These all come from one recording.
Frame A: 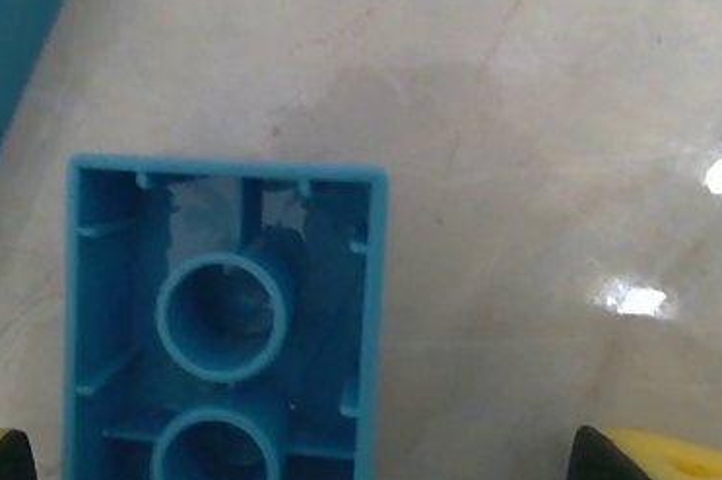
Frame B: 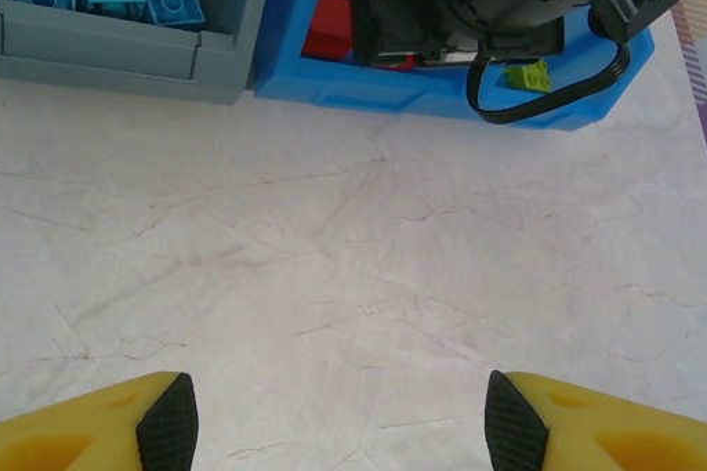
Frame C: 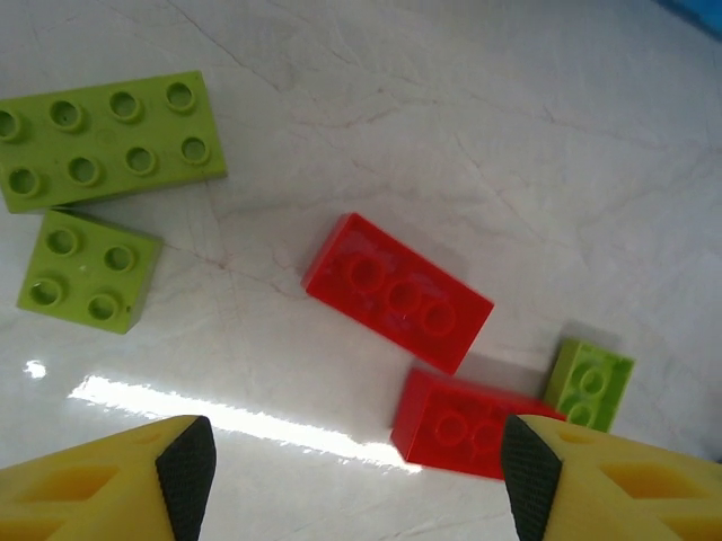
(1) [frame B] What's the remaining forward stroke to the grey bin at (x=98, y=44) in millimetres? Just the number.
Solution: 207
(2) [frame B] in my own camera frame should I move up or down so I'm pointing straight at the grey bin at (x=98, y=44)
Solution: up
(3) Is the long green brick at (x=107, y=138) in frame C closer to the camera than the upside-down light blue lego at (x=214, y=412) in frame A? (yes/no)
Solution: No
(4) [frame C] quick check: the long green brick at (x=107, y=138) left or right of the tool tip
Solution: left
